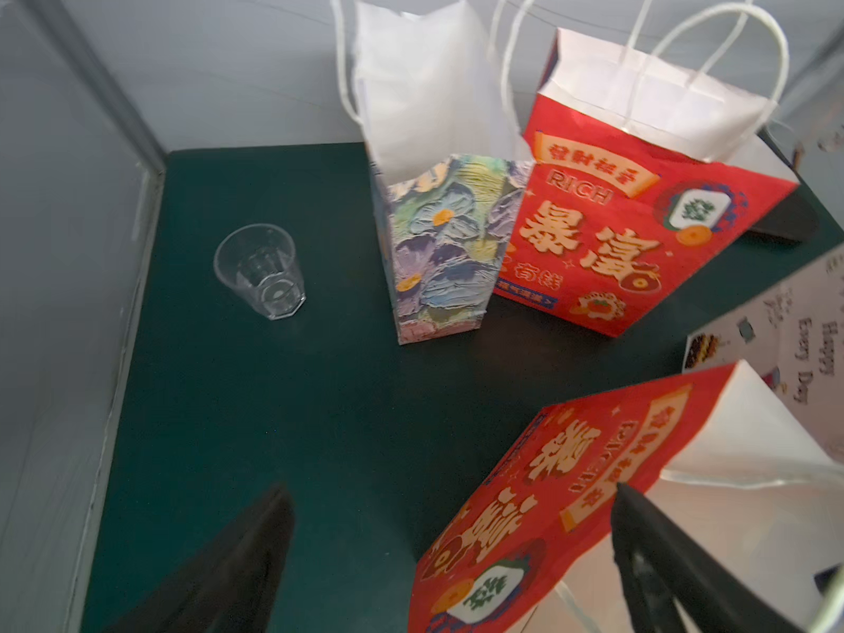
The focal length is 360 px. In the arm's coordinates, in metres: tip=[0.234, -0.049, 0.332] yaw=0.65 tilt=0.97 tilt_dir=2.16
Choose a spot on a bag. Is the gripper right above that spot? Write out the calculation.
Bag: pixel (654, 179)
Where the gripper would land: (422, 511)
Gap right in the image ≈ 0.179 m
Gap up in the image ≈ 0.226 m
Image right, in the arm's axes = (cos(yaw), sin(yaw)) = (cos(0.65), sin(0.65)) = (0.796, 0.605)
Image up, in the arm's axes = (-sin(yaw), cos(yaw)) = (-0.605, 0.796)
Move = gap right × image right + gap up × image up = 0.179 × (0.796, 0.605) + 0.226 × (-0.605, 0.796) = (0.006, 0.288) m
Goal = tip + move = (0.234, -0.049) + (0.006, 0.288) = (0.240, 0.239) m
Distance to move = √(0.006² + 0.288²) = 0.288 m
Lined up (within 0.02 m)? 0.288 ≥ 0.02, so no
